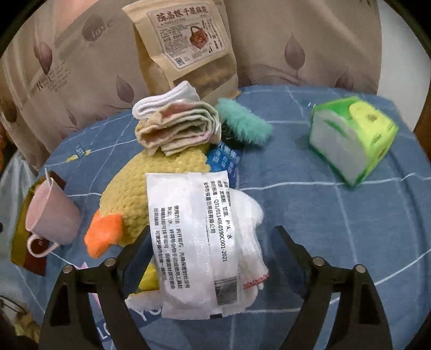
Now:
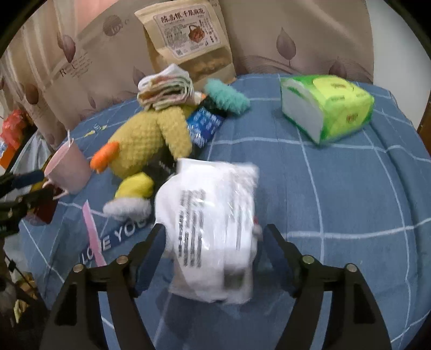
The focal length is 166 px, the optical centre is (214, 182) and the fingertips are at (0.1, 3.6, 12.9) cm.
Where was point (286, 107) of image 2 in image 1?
[316, 139]
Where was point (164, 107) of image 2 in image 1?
[178, 151]
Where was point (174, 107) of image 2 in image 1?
[192, 150]
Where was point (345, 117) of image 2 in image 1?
[378, 155]
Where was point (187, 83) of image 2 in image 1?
[211, 116]
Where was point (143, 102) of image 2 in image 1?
[148, 143]
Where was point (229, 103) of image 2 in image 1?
[253, 134]
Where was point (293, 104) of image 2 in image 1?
[328, 138]
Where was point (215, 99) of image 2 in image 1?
[235, 128]
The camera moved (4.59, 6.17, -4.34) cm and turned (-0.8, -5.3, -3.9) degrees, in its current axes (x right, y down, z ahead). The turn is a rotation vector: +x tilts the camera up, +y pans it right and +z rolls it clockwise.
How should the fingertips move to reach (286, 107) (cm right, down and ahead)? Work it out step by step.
Same point in image 1: (316, 139)
Lens distortion: too large to triangulate
Depth by eye ≈ 20.8 cm
Right of the camera ≈ 10.5 cm
Down from the camera ≈ -11.0 cm
From the fingertips = (right, down, depth) − fingertips = (10.5, -11.0, 20.8) − (0.1, 3.6, 12.9) = (10.4, -14.6, 7.9) cm
If I closed now, would that point be between the fingertips? no
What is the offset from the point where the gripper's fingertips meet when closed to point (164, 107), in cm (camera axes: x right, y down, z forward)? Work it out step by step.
Same point in image 1: (178, 151)
Lens distortion: too large to triangulate
Depth by eye ≈ 18.5 cm
Right of the camera ≈ -6.3 cm
Down from the camera ≈ -9.3 cm
From the fingertips = (right, down, depth) − fingertips = (-6.3, -9.3, 18.5) − (0.1, 3.6, 12.9) = (-6.4, -12.9, 5.6) cm
If I closed now, would that point be between the fingertips? no
